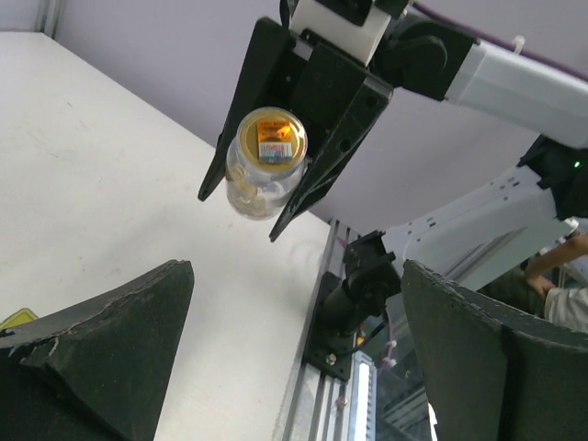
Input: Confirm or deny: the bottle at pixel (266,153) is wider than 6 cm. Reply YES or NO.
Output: NO
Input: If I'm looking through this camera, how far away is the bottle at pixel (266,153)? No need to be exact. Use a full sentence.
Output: The bottle at pixel (266,153) appears at a camera distance of 20 cm.
